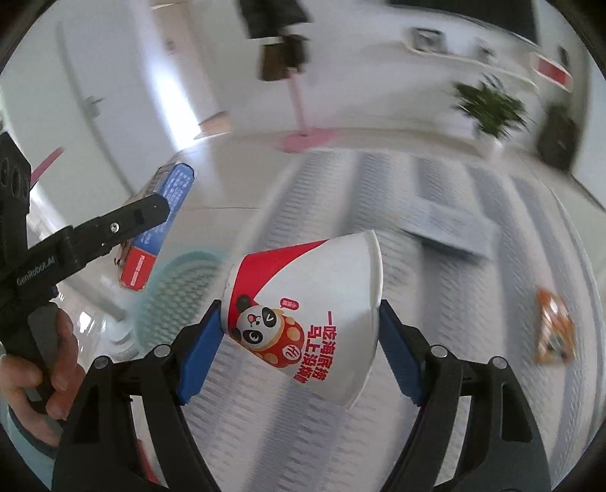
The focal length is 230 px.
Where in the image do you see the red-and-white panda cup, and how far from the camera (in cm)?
[306,310], 10.5 cm

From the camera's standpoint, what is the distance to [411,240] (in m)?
0.312

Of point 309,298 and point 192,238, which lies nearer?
point 309,298

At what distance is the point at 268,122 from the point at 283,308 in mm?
1872

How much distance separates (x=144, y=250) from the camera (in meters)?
0.148

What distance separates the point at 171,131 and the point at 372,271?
2.526 m

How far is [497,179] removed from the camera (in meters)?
0.357

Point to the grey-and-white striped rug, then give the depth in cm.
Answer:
(473,287), 24.1 cm

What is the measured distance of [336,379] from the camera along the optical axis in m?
0.100

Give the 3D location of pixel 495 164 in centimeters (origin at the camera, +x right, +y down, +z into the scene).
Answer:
(119.8, -50.5, 100.9)

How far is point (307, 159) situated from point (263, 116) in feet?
4.671

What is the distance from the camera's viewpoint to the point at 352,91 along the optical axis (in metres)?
1.306

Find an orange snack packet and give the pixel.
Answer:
(554, 330)

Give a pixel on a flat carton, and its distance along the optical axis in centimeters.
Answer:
(450, 226), 25.8 centimeters

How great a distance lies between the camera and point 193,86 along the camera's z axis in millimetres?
2312

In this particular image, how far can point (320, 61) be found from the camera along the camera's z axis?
1.187 metres

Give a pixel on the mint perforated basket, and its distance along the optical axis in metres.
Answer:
[177,280], 0.511 metres

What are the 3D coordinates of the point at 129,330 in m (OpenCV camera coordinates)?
(-0.706, 0.348, 0.706)

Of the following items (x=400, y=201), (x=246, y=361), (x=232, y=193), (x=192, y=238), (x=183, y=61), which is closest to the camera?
(x=246, y=361)

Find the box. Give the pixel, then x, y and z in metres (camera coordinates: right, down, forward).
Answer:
[160,229], at (-0.107, -0.012, 0.153)

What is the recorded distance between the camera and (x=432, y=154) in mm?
1144

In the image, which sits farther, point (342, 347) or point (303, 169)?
point (303, 169)

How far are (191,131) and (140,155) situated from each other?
812 mm
